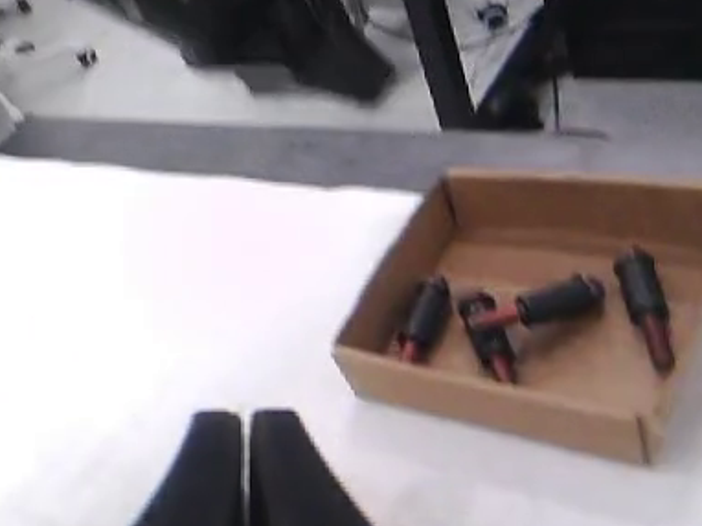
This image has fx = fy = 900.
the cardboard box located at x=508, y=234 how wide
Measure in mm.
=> 159 mm or so.
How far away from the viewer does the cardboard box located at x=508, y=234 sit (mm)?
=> Close to 537 mm.
